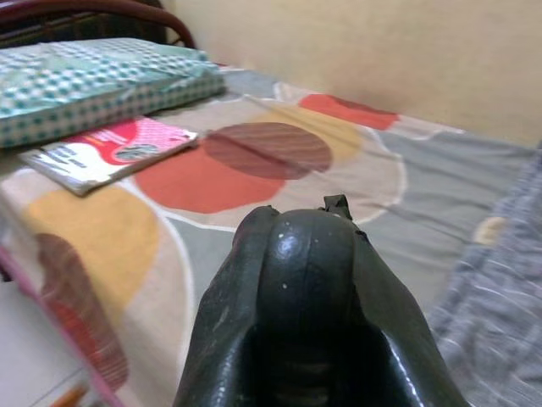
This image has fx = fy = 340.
Give me the depth of point (47, 275).
The camera is 26 inches from point (47, 275).
Point (93, 356) — depth?
Looks like 22 inches.
Please identify which of point (494, 372) and point (107, 341) is nearest the camera.
Closer: point (494, 372)
Quick one: depth of point (474, 389)?
I'd estimate 12 inches.
